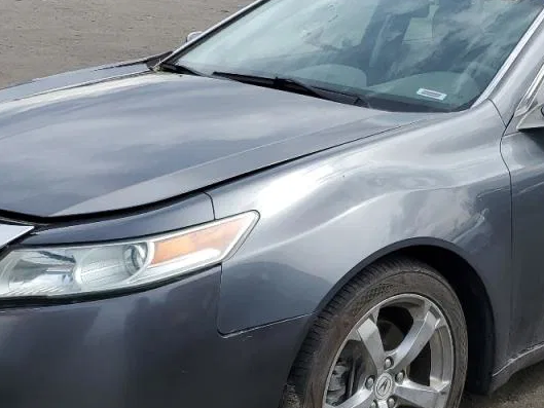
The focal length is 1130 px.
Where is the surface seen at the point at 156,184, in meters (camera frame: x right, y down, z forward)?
(-0.29, -0.05, 2.95)

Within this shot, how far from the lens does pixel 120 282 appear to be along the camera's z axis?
8.99 feet

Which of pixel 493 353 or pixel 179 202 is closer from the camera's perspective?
pixel 179 202

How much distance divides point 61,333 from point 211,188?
0.54 meters

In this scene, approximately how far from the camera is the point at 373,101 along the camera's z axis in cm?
367

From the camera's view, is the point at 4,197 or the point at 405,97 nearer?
the point at 4,197

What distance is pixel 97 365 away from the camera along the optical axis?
270 cm

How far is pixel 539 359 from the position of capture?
12.4 feet

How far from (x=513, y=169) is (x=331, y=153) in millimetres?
672

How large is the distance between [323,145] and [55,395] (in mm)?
1029

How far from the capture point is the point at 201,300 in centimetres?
276

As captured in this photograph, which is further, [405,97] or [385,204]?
[405,97]

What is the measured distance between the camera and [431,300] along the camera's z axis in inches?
129

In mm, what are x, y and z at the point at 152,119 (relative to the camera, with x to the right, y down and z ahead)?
(-361, -256, 3523)

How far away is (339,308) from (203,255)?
44 centimetres

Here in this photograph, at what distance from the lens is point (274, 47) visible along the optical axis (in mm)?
4329

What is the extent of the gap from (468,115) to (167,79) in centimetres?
121

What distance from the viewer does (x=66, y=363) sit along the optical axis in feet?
8.84

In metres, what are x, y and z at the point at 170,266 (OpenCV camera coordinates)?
(-0.24, 0.15, 2.76)

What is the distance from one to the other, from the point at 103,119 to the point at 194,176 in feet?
2.30

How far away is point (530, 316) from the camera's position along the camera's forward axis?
142 inches
